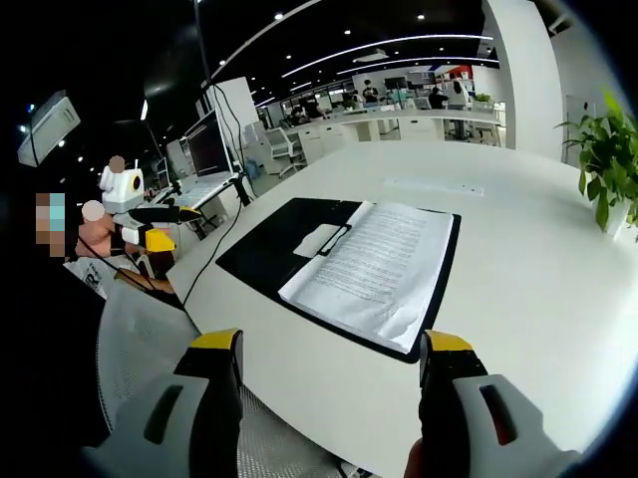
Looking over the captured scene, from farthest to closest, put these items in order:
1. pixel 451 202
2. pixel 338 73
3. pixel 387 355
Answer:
pixel 338 73, pixel 451 202, pixel 387 355

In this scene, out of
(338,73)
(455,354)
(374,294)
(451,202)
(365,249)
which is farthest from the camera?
(338,73)

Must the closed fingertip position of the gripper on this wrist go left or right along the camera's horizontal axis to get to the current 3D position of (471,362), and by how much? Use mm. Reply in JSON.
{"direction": "right", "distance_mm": 48}

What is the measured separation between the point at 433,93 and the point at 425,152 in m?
4.546

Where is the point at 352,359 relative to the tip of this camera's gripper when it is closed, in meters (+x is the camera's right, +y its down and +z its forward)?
(0.026, 0.076, 0.095)

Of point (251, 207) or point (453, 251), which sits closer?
point (453, 251)

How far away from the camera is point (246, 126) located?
3358 millimetres

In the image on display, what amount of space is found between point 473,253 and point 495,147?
83.8 centimetres

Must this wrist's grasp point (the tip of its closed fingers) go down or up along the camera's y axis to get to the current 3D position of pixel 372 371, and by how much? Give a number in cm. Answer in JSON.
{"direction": "down", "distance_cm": 8.4}

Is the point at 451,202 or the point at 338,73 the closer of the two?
the point at 451,202

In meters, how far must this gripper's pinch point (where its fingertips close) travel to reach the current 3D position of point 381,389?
0.124

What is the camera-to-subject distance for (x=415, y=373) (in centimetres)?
18.4

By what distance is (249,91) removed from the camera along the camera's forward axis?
12.265ft

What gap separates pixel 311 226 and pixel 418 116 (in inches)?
88.60

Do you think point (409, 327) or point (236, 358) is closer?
point (236, 358)

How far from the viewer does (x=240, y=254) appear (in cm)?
47.1

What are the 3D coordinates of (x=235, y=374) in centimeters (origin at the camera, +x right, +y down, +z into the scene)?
(-3.5, 5.0, 6.3)

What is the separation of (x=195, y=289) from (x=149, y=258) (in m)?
1.283

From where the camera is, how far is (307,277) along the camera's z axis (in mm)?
343

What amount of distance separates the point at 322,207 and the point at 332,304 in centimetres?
32.4

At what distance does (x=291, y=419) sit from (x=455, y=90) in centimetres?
499.1

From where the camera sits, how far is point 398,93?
4.194 m

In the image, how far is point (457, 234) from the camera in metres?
0.336

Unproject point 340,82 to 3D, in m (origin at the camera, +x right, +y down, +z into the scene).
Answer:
(0.351, -4.352, 4.438)

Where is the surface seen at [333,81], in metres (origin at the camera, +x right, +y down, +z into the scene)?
(0.168, -4.525, 4.577)

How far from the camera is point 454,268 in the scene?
28.2 centimetres

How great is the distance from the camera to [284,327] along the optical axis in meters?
0.283
